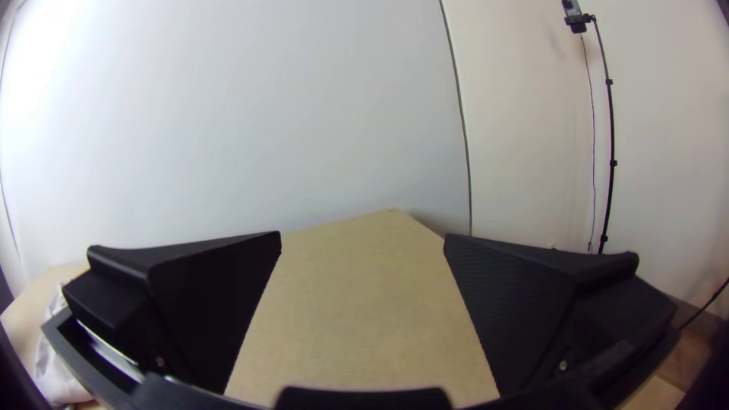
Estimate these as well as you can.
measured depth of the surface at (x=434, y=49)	60.3 cm
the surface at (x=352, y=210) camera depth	61.5 cm
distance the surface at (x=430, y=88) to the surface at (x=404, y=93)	7.5 cm
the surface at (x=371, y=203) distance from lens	62.6 cm
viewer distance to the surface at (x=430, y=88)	61.9 cm
